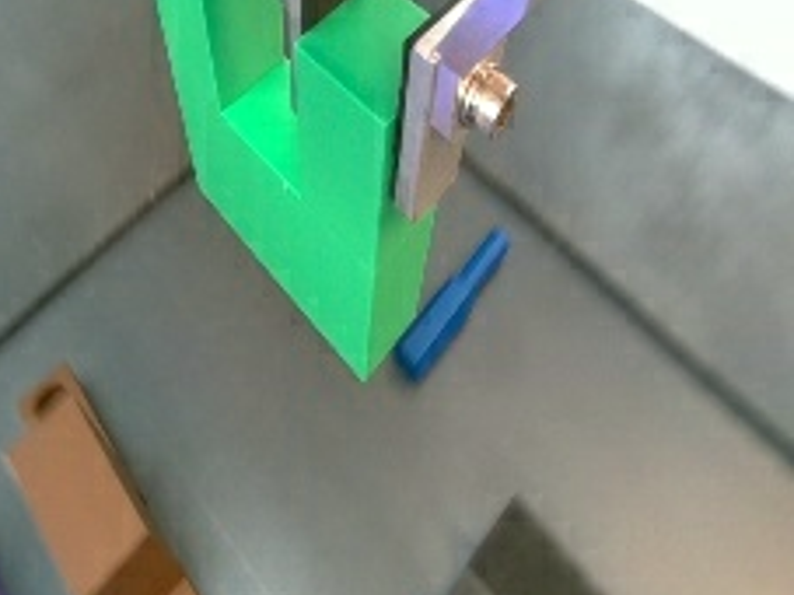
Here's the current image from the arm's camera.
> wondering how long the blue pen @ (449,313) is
104 millimeters
